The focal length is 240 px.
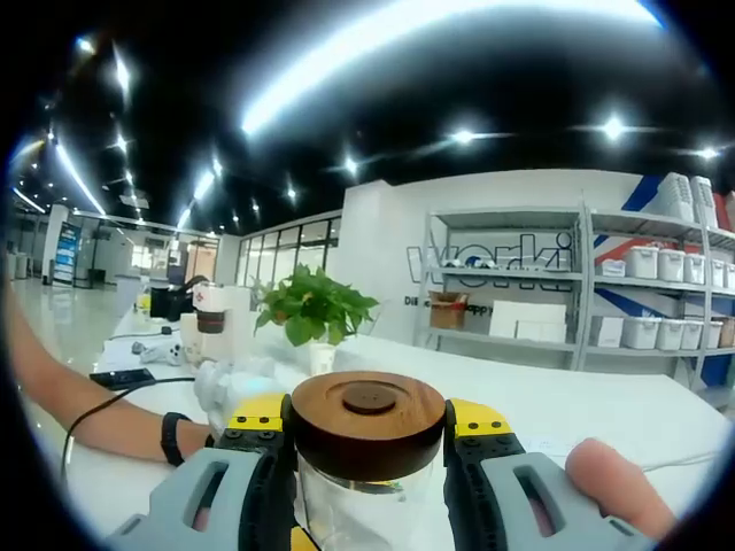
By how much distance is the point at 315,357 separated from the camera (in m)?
0.578

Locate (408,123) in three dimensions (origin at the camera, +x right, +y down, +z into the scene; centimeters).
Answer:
(35.4, -180.8, 231.0)

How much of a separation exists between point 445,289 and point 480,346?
73.5 cm

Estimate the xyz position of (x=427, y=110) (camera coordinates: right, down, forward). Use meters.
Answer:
(0.538, -1.826, 2.065)

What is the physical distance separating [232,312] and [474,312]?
2374 mm

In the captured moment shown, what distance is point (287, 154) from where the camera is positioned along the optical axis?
2897mm

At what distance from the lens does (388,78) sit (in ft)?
5.467

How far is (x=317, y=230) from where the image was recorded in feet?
15.850

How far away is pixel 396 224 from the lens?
10.581 feet

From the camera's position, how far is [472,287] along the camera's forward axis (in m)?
2.463

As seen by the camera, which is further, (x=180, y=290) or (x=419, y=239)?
(x=419, y=239)

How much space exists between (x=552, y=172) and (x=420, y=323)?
2.367m

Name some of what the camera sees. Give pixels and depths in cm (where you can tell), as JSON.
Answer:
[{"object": "potted plant", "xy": [312, 312], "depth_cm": 66.5}, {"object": "phone", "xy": [121, 375]}, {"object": "lid", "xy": [368, 402], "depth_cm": 9.7}]

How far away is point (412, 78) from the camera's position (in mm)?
1642

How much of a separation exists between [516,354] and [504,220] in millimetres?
1318

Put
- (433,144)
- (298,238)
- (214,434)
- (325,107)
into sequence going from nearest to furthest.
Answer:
(214,434)
(325,107)
(433,144)
(298,238)

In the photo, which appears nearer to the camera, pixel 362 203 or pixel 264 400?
pixel 264 400

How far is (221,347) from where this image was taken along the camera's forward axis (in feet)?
1.559
